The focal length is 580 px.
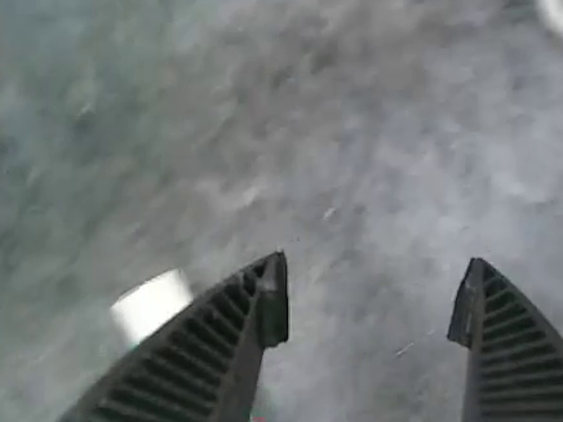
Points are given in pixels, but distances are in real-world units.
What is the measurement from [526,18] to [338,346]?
12.2 centimetres

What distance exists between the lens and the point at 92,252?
183 millimetres

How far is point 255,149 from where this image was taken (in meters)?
0.182

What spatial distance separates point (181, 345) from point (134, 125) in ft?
0.312

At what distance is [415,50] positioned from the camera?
0.181 m

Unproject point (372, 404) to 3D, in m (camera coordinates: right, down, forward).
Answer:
(0.029, 0.061, 0.186)

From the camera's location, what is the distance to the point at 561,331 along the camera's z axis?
0.186 metres

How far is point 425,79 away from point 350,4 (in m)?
0.034

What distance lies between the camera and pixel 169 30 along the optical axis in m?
0.179

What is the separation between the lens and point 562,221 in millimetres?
184

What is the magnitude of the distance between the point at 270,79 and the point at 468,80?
0.063 metres

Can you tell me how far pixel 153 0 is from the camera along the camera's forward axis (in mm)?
179

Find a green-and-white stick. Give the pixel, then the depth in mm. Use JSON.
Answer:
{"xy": [155, 310], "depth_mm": 173}

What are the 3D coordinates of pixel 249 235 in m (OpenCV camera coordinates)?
(-0.010, 0.008, 0.183)

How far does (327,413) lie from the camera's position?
18.6cm
